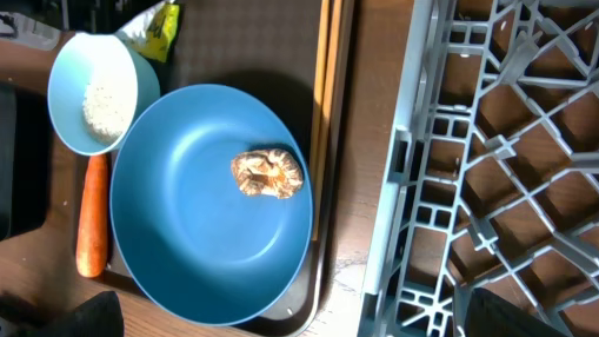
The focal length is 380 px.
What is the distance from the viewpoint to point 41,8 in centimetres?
27.3

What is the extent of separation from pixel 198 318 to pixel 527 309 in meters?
0.259

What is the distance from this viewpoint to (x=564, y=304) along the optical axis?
0.255 meters

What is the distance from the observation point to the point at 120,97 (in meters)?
0.401

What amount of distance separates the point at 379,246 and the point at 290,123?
16.0 cm

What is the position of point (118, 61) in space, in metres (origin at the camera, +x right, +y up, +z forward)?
(-0.184, 0.108, 0.390)

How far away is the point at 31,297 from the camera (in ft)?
1.573

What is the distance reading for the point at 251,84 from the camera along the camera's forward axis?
355 millimetres

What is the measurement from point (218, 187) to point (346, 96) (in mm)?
148

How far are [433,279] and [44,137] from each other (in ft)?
1.496

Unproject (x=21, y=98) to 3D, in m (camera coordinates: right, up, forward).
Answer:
(-0.312, 0.079, 0.427)

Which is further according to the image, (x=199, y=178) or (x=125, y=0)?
(x=199, y=178)

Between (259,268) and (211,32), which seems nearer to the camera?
(259,268)

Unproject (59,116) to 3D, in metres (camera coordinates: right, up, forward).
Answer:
(-0.247, 0.054, 0.391)

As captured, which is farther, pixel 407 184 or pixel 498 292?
pixel 498 292

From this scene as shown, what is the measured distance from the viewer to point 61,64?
384 mm

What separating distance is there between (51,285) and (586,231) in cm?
55.5

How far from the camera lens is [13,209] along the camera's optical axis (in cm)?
42.5

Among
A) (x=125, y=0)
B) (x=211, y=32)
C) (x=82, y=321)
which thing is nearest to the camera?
(x=82, y=321)

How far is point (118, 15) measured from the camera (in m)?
0.300

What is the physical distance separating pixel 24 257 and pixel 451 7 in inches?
21.98

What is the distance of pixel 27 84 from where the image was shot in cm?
47.1

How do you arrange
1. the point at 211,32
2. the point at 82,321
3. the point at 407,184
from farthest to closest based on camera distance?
the point at 211,32
the point at 407,184
the point at 82,321
